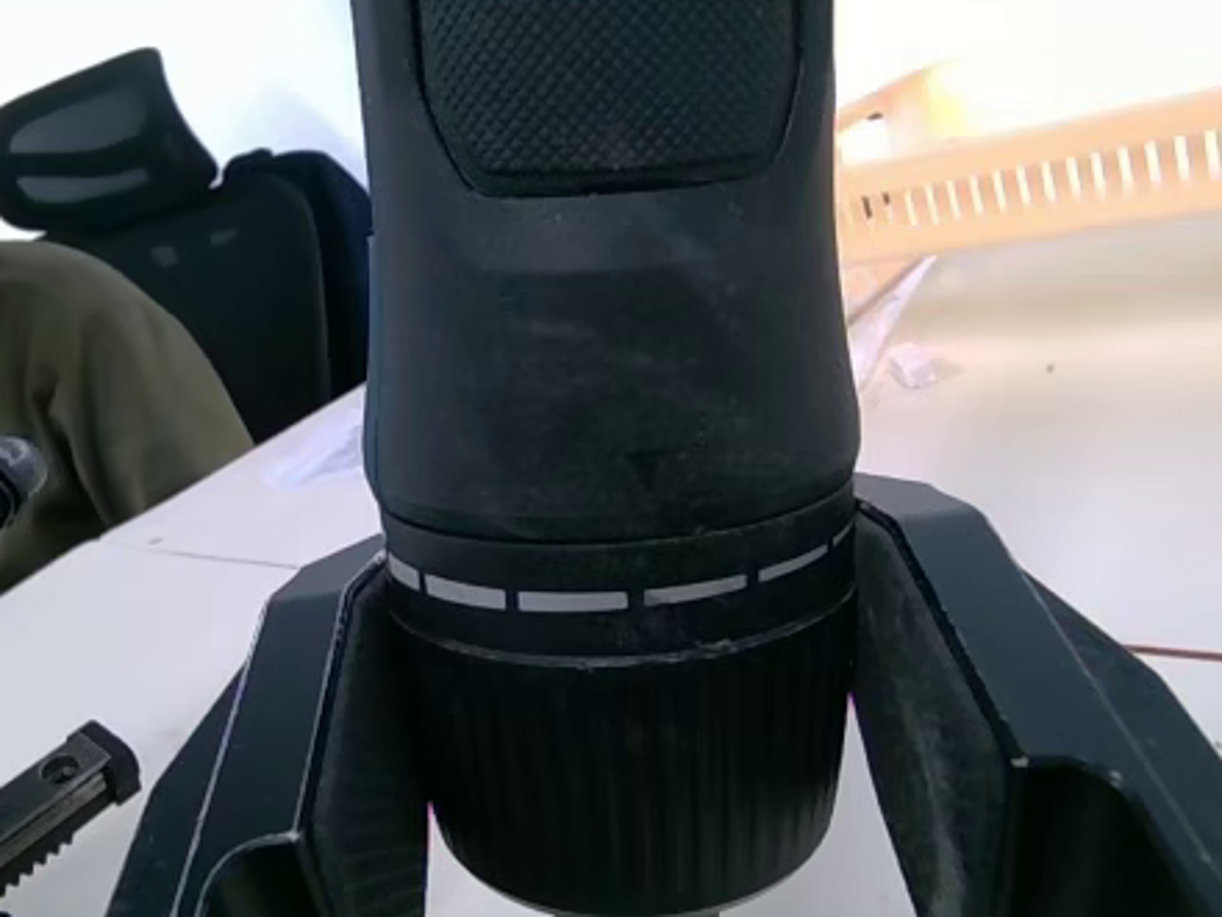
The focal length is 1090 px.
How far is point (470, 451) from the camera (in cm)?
7.3
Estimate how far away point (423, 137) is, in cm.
6.9
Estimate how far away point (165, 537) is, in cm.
68.5
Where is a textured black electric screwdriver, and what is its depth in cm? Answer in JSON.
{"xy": [612, 395], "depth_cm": 7.1}
